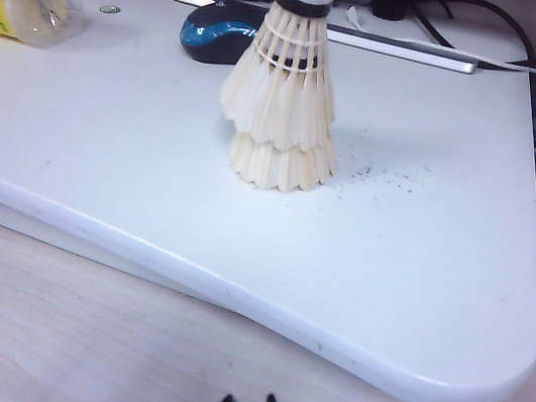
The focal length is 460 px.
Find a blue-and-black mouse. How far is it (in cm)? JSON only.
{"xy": [217, 31], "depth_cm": 34.4}
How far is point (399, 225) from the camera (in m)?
0.236
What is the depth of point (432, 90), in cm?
36.6
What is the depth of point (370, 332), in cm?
18.5
